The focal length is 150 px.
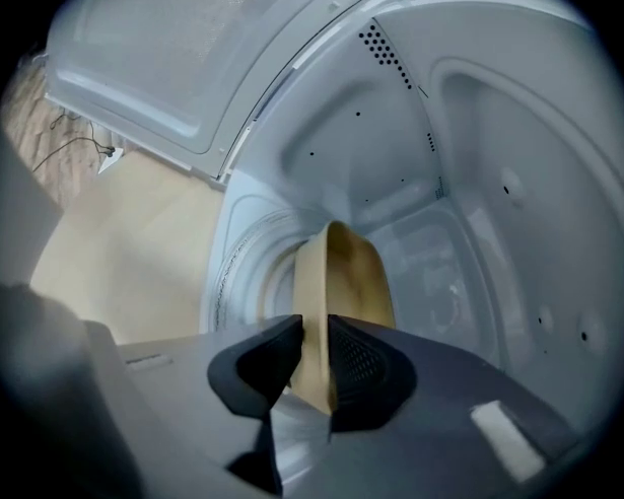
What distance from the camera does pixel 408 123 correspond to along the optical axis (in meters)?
0.109

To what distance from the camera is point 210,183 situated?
0.162m

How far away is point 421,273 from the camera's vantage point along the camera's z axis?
211 mm

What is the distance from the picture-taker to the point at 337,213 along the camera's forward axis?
0.246 metres

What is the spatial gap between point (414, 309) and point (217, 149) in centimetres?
33.4

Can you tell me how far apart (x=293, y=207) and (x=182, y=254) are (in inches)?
5.32

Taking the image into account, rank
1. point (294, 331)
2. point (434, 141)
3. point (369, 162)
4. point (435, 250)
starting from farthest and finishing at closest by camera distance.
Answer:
point (435, 250) → point (369, 162) → point (434, 141) → point (294, 331)

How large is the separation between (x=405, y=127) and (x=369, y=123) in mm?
38

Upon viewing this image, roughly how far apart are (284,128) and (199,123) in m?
0.085

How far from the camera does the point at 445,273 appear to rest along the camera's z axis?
18.7cm

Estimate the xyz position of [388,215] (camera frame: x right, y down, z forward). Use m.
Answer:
(0.141, -0.062, 0.261)

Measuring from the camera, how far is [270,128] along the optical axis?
4.35 inches

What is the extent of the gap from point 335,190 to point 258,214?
119 millimetres

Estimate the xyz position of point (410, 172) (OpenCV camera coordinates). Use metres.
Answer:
(0.139, -0.108, 0.179)

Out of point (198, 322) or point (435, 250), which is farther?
point (435, 250)

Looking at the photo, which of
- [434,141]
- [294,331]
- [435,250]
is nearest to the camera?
[294,331]

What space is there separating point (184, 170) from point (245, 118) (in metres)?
0.102

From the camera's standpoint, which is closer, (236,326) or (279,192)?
(236,326)

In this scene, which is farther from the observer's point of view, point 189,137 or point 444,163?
point 444,163

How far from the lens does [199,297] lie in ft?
0.407

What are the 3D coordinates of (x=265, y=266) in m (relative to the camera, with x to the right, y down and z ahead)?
(-0.042, 0.015, 0.136)

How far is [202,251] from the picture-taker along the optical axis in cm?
14.0

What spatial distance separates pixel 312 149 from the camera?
5.88 inches
